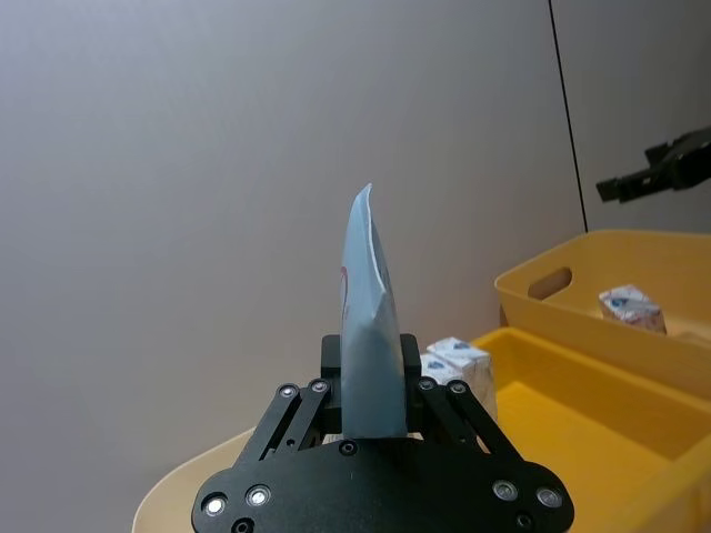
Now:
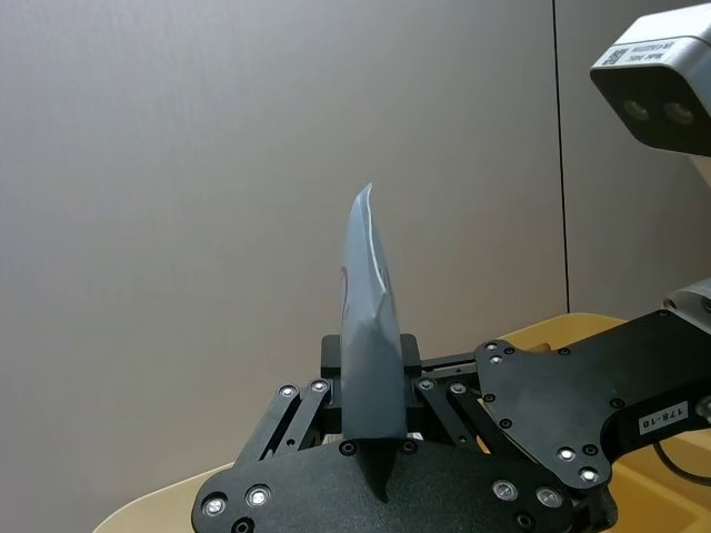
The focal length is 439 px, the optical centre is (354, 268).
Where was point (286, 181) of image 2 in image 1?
[265, 140]
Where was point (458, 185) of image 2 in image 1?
[449, 115]
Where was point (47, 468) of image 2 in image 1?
[87, 449]
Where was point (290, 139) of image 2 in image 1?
[261, 95]
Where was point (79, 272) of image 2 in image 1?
[76, 264]
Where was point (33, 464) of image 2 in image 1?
[75, 448]
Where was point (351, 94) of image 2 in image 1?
[318, 35]
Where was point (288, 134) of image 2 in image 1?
[258, 90]
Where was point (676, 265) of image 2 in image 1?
hidden
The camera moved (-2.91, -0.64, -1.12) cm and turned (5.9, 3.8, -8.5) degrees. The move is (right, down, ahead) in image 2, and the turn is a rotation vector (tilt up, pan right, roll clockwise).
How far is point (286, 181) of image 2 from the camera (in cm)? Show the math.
Same point in image 1: (265, 140)
Lens distortion: small
Without the rotation = (265, 140) rotated by (-5.9, -3.8, 8.5) degrees = (254, 173)
Disparity in x = 254 − 286 = -32 px
Pixels from centre = 254 − 354 = -100 px
Depth = (focal length × move right − pixels from centre × move ahead) / disparity = (439 × (-2.91) − (-100) × (-1.12)) / (-32) = (-1277.49 − 112) / (-32) = -1389.49 / (-32) = 43.4 cm
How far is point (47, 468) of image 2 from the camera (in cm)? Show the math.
Same point in image 1: (87, 449)
Lens distortion: small
Without the rotation = (87, 449) rotated by (-5.9, -3.8, 8.5) degrees = (1, 466)
Disparity in x = 1 − 47 = -46 px
Pixels from centre = 1 − 354 = -353 px
Depth = (focal length × move right − pixels from centre × move ahead) / disparity = (439 × (-2.91) − (-353) × (-1.12)) / (-46) = (-1277.49 − 395.36) / (-46) = -1672.85 / (-46) = 36.4 cm
